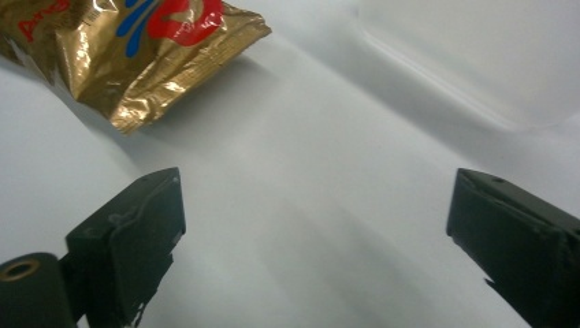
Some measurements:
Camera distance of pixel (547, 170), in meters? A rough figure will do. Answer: 0.16 meters
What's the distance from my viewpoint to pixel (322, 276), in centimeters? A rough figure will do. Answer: 13 centimeters
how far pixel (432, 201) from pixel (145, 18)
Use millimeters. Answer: 172 millimeters
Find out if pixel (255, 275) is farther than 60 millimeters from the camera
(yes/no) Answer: Yes
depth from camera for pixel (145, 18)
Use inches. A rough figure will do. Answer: 6 inches
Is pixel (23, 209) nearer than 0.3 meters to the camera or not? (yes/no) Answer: Yes
